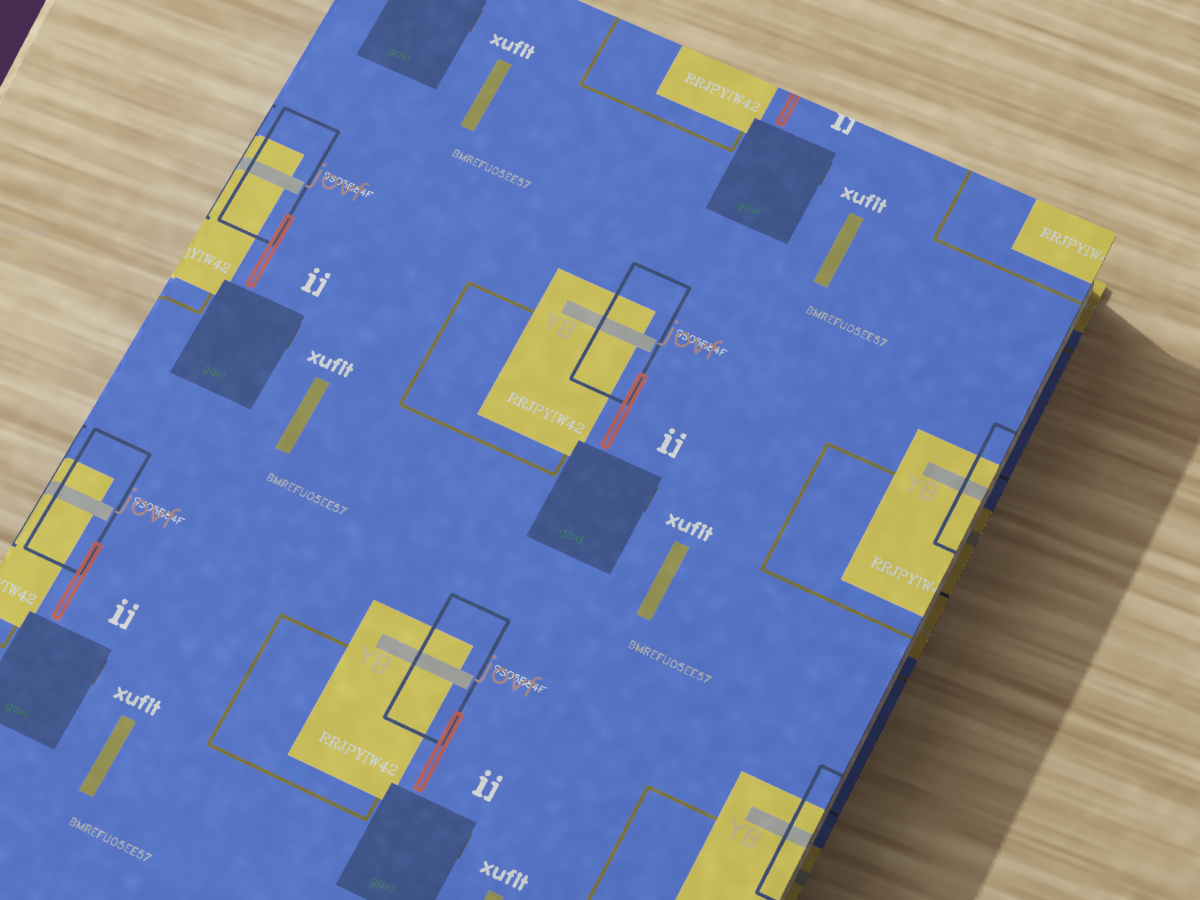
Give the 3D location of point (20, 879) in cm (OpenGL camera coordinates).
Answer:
(-8.4, -6.2, -66.5)

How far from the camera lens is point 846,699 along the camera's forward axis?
0.674 meters

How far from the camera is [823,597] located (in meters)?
0.681

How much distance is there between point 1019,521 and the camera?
2.314 feet

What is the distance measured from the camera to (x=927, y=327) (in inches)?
27.46

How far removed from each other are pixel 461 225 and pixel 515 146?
0.016m

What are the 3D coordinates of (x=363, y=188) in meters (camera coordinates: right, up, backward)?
(-0.036, 0.040, -0.709)

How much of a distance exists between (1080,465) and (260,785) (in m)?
0.137

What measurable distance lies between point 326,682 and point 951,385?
0.104m

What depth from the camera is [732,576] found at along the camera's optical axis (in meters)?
0.682

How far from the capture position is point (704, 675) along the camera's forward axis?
676 millimetres

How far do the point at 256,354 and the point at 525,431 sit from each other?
1.69 inches

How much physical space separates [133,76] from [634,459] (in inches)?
4.40

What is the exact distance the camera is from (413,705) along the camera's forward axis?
67.5 cm

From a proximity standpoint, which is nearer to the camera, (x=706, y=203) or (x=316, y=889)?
(x=316, y=889)

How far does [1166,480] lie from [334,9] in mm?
149

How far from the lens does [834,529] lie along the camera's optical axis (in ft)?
2.247

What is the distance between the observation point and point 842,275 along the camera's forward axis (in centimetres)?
70.1

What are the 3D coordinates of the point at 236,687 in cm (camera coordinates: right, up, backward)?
(-5.3, -3.5, -67.6)
